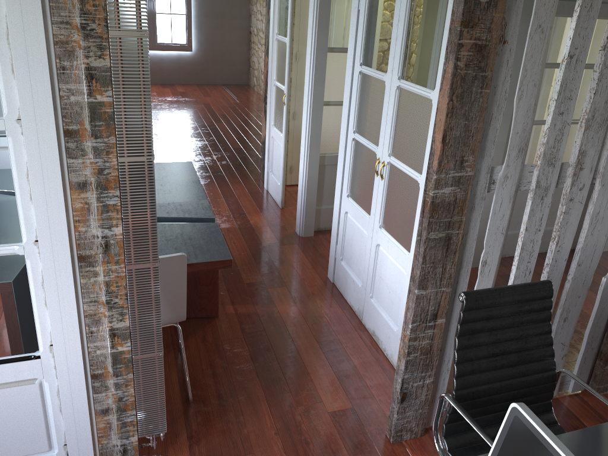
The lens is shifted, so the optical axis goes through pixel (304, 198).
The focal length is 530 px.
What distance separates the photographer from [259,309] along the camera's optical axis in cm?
357

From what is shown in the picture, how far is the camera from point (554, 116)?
219cm

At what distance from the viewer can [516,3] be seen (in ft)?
6.33

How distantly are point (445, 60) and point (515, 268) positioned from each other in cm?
108

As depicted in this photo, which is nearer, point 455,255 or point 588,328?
point 455,255

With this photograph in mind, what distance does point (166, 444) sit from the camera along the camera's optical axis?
8.16ft

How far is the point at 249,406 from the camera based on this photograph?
274 cm

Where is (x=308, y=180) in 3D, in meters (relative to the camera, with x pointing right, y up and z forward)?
(0.04, 0.15, 4.46)

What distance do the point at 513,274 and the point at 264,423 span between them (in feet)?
4.68

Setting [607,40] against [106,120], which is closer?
[106,120]

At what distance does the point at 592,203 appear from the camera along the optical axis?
8.07 ft

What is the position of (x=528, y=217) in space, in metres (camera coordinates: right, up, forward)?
(1.01, -0.08, 2.35)

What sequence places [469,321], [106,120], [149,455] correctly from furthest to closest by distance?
[149,455]
[469,321]
[106,120]

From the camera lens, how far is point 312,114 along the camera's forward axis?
424 cm

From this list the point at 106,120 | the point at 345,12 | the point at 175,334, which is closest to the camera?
the point at 106,120

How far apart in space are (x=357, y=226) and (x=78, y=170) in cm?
211

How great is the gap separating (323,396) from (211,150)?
15.0 feet

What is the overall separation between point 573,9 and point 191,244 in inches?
125

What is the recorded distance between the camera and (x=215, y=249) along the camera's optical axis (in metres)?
2.94

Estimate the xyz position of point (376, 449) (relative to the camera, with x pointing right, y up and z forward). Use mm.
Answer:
(351, -1211, 2536)

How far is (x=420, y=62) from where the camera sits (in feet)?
8.68

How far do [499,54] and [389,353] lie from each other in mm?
1883

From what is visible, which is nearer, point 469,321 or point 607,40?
point 469,321
